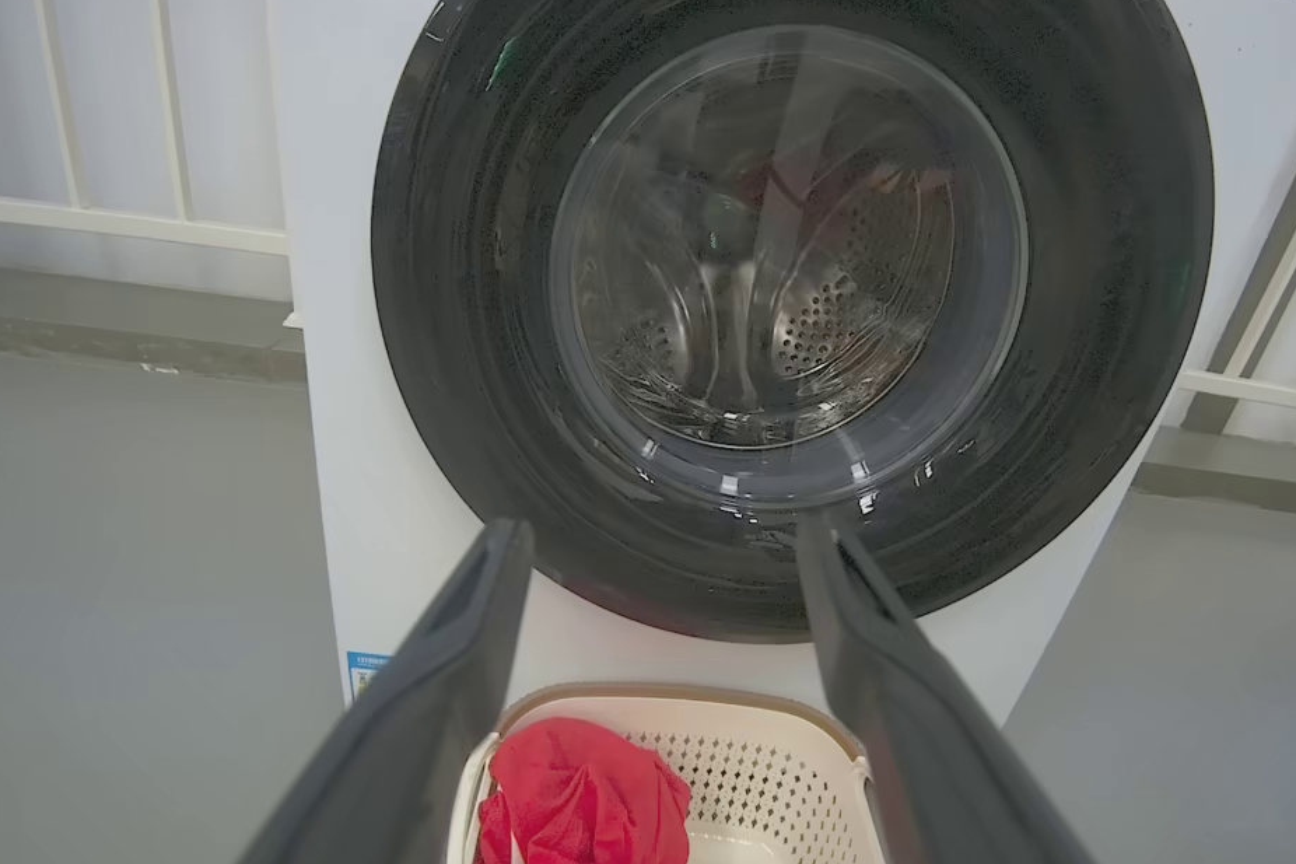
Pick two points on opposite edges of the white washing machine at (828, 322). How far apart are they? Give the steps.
True size ≈ 56.8 cm
Opposite edges: (304, 322), (1219, 322)
Apparent size = 1219 − 304 = 915 px
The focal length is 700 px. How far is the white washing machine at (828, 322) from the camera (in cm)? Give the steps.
Distance from the camera = focal length × true size / apparent size = 700 × 56.8 / 915 = 43.5 cm
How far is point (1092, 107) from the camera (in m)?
0.339
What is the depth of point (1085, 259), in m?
0.379
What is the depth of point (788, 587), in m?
0.465
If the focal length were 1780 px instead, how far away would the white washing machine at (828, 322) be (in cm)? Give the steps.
Distance from the camera = focal length × true size / apparent size = 1780 × 56.8 / 915 = 110.5 cm
